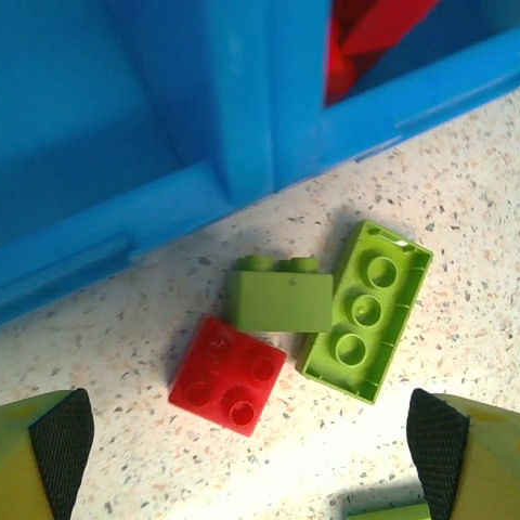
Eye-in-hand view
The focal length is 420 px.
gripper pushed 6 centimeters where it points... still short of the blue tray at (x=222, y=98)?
No
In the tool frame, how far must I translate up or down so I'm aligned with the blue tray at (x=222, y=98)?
6.3 centimeters up
